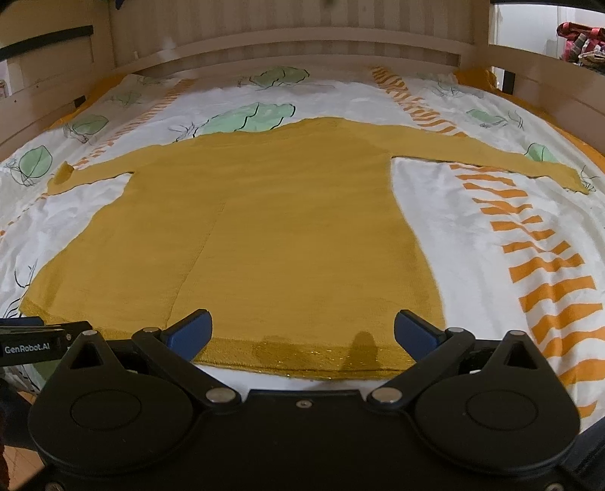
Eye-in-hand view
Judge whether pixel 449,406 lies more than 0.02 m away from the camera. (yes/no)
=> yes
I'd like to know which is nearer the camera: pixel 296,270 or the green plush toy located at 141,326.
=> can't see any green plush toy
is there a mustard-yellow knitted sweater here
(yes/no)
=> yes
